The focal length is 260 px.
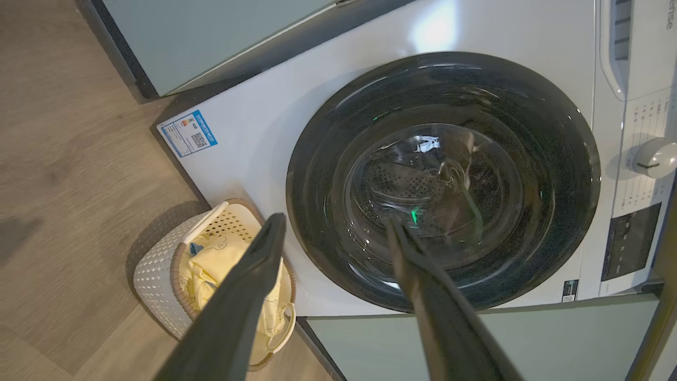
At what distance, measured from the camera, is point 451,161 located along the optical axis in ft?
1.40

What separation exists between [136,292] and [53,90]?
369 mm

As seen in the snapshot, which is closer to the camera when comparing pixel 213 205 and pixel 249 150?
pixel 249 150

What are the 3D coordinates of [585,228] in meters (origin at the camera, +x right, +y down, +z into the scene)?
(0.376, 0.066, 0.380)

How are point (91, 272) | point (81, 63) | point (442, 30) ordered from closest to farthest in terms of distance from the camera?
1. point (442, 30)
2. point (91, 272)
3. point (81, 63)

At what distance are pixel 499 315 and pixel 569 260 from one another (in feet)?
0.62

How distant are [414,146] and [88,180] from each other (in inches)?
21.62

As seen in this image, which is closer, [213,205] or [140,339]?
[140,339]

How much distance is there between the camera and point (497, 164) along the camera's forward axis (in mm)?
404

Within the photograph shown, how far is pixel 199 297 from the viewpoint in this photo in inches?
17.60

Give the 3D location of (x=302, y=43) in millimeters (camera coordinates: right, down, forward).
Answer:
(-53, -214, 390)

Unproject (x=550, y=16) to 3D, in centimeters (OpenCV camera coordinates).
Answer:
(25.0, -19.9, 29.0)

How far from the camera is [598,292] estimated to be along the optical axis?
0.46 metres

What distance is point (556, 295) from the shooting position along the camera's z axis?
48.2 centimetres

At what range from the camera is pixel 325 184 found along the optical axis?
0.46 meters

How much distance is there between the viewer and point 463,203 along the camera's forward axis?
460mm

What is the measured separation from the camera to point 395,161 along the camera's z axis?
0.45m

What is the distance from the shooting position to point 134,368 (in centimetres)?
40.6

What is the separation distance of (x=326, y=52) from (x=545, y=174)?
14.37 inches

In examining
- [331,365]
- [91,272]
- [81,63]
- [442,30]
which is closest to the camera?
[442,30]

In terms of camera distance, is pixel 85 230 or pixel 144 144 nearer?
pixel 85 230

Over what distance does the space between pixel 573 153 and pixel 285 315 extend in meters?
0.59

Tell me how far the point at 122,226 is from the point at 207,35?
1.179ft
